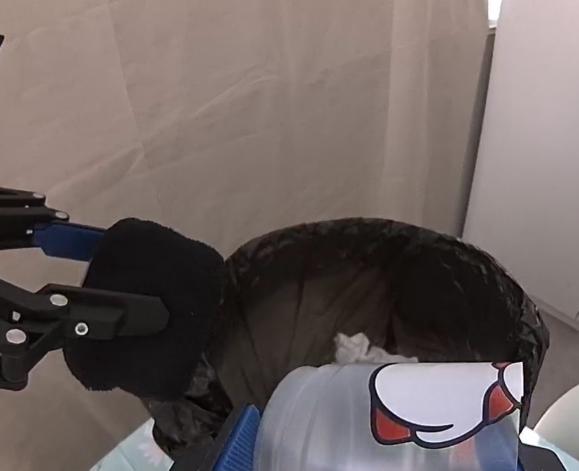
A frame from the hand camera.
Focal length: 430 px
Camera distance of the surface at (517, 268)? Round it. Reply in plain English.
Around 134 cm.
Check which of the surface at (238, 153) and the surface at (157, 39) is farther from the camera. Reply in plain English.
The surface at (238, 153) is further.
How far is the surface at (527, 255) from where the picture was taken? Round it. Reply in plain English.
Its depth is about 128 cm.
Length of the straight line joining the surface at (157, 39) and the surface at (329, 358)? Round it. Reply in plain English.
Estimated: 43 cm.
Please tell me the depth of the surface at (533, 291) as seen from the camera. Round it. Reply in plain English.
Close to 133 cm.
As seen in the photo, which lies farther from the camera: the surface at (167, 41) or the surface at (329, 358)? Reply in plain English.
The surface at (167, 41).
